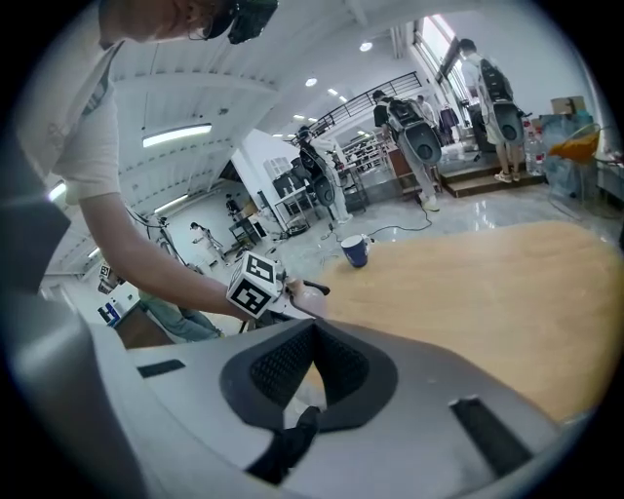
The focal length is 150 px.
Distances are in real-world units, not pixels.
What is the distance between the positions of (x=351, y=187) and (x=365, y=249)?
2292 millimetres

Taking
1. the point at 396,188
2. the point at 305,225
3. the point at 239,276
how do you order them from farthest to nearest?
the point at 305,225
the point at 396,188
the point at 239,276

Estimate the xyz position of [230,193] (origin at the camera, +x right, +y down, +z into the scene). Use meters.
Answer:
(-2.865, -1.717, 4.689)

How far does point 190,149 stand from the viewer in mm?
2492

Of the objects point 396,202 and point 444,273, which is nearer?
point 444,273

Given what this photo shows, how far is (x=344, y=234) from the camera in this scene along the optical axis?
78.92 inches

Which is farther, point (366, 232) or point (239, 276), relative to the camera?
point (366, 232)

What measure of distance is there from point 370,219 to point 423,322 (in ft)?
6.37

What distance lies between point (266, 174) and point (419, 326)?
13.796 ft

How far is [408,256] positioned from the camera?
407 millimetres

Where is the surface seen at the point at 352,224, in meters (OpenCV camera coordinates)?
(0.618, -0.262, 2.165)

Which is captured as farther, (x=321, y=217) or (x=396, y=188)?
(x=321, y=217)

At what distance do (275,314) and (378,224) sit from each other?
181.4 centimetres

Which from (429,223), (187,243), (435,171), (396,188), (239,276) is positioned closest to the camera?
(239,276)

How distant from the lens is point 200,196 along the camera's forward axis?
4.36 metres

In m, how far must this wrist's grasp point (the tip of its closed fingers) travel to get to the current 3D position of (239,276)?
0.14

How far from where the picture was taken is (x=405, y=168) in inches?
69.78

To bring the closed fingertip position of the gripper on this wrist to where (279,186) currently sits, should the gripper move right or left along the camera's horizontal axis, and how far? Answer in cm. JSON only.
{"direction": "left", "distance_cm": 82.3}

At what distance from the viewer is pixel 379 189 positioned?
2402 mm

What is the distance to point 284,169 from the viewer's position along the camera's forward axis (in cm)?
496.7

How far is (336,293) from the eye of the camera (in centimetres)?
42.7

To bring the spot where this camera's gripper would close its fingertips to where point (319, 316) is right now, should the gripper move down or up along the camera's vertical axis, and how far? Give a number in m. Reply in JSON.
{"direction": "down", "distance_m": 0.086}

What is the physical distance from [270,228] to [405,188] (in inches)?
124.86

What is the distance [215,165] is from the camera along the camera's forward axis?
148.43 inches

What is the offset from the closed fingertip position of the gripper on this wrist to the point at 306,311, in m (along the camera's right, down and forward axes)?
(-0.002, 0.074, 0.146)

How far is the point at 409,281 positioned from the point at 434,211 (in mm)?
1579

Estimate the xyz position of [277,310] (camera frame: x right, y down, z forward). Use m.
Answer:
(-0.057, 0.115, 0.229)
